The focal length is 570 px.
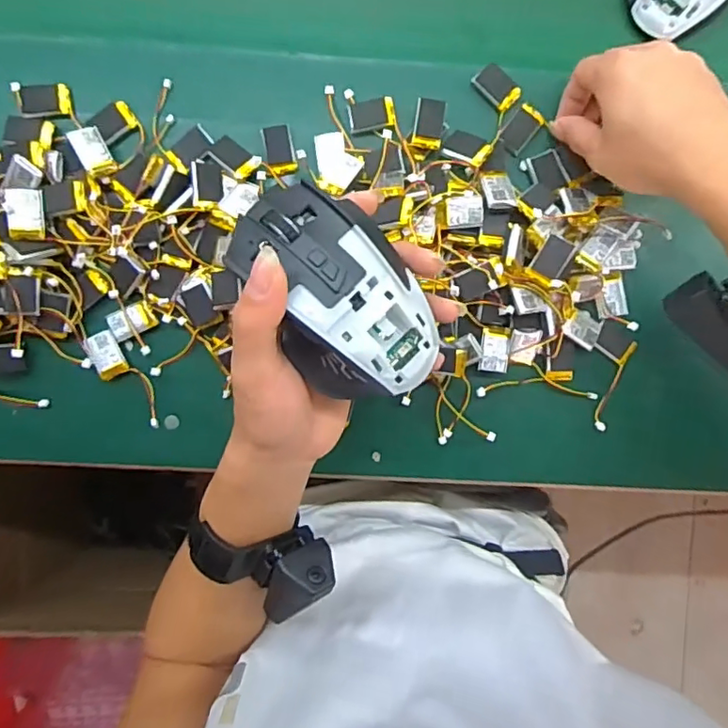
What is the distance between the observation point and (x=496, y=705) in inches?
12.65

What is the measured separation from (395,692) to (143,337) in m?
0.286

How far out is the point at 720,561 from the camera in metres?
1.168

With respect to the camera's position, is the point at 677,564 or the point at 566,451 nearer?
the point at 566,451

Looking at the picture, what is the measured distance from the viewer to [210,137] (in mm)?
400

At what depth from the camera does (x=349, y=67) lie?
1.337 feet

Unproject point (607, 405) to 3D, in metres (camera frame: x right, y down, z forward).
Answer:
(0.178, 0.031, 0.417)

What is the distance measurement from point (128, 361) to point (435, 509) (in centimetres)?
28.0

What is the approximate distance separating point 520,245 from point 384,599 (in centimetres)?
28.4

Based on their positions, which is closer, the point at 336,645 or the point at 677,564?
the point at 336,645

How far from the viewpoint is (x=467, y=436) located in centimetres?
41.3

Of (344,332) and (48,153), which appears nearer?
(344,332)

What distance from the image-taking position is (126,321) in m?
0.402

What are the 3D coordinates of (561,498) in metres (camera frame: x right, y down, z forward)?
(0.422, 0.287, 1.224)

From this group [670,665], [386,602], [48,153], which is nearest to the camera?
[48,153]

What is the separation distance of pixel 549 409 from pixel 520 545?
0.571ft

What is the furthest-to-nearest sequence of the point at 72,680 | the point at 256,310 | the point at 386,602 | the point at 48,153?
the point at 72,680
the point at 386,602
the point at 48,153
the point at 256,310

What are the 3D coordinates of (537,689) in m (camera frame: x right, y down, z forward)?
(0.098, 0.184, 0.322)

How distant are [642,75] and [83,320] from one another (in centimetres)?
38.7

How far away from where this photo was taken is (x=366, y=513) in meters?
0.514

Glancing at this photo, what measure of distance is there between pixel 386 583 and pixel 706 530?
3.370 ft

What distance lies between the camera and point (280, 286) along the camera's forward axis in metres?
0.246

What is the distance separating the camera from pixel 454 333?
40.2 cm
